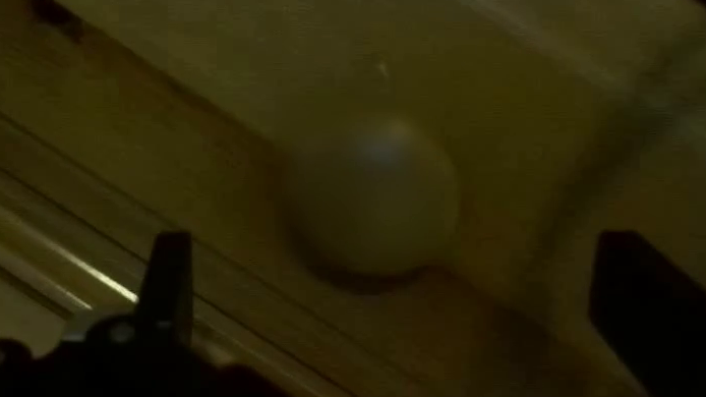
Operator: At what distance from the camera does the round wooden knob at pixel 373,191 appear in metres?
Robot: about 0.199 metres
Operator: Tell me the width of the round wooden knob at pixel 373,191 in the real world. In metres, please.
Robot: about 0.047 metres
